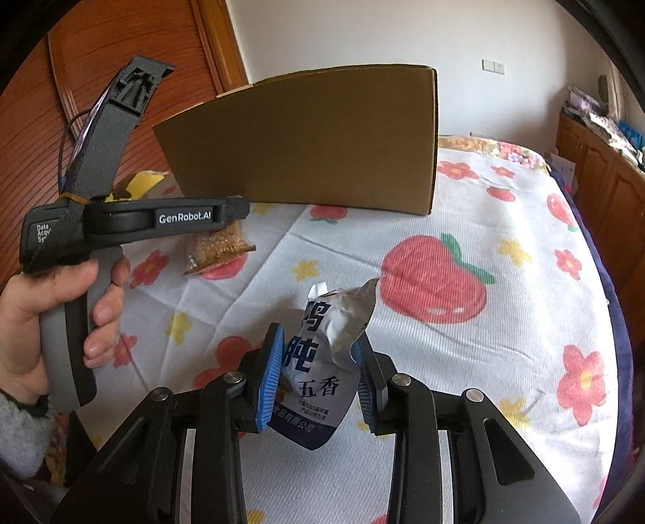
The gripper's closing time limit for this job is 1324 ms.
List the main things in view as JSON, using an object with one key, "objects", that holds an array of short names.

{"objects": ["cardboard box", "snack packet in the gripper", "small clear packet with brown contents", "fruit and flower print cloth", "hand", "black and grey hand-held device", "gripper jaws", "wooden cabinet", "wall switch"]}

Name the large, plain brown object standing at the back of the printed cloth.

A cardboard box.

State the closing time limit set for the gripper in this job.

The gripper's closing time limit is 1324 ms.

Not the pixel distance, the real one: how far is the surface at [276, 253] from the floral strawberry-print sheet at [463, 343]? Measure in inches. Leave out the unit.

5.7

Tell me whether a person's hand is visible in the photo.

Yes, on the left side.

